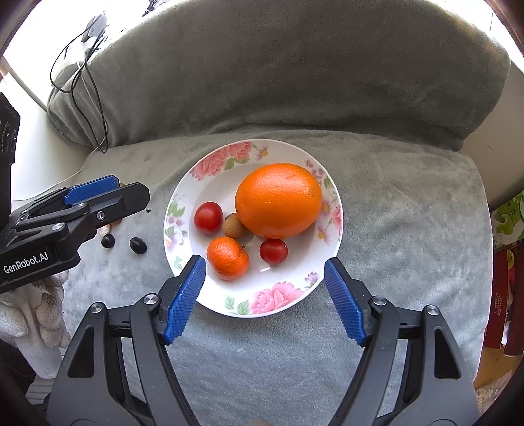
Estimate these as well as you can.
<question>Can you estimate how wide the small red tomato at (x=208, y=218) actually is in inches? Round it.</question>
<answer>Around 1 in, I'd say.</answer>
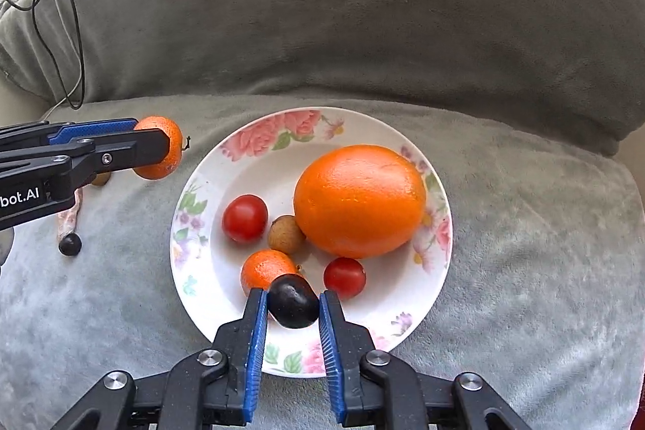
<question>Can you estimate how wide the tomato at (x=243, y=221) actually is in inches? Round it.</question>
<answer>Around 1 in, I'd say.</answer>
